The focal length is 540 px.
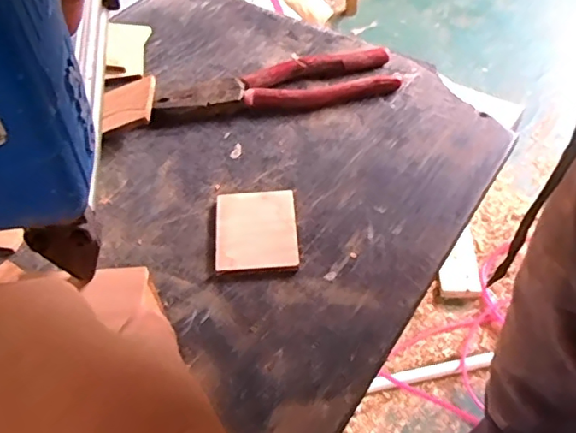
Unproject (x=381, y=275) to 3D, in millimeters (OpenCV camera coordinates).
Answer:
(56, 35, 322)

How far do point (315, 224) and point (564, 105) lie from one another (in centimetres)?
162.7

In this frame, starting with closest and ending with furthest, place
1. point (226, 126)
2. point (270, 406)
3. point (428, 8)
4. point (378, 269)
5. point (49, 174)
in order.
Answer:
1. point (49, 174)
2. point (270, 406)
3. point (378, 269)
4. point (226, 126)
5. point (428, 8)

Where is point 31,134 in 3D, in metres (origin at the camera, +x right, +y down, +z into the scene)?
(-0.071, -0.022, 0.149)

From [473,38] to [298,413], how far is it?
192.0cm

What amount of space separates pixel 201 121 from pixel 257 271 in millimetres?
146

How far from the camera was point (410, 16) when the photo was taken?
203.6cm

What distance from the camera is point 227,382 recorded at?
28.4 centimetres

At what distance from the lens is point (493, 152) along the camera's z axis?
1.265 ft

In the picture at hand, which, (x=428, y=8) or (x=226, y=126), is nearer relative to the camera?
(x=226, y=126)

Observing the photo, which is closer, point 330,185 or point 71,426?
point 71,426

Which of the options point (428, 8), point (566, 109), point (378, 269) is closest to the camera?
point (378, 269)

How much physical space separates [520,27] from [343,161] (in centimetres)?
190.0

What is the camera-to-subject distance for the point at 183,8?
522mm

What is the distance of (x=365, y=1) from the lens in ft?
6.912

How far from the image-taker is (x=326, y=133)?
40.4 centimetres

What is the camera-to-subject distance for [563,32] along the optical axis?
6.539ft

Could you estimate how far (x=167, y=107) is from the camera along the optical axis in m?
0.408

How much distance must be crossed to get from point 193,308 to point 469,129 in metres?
0.240

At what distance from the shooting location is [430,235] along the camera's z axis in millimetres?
338

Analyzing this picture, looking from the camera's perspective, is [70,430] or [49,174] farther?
[49,174]

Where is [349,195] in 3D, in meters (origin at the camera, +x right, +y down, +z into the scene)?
(0.041, -0.014, 0.363)

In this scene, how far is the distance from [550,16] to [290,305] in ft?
7.111
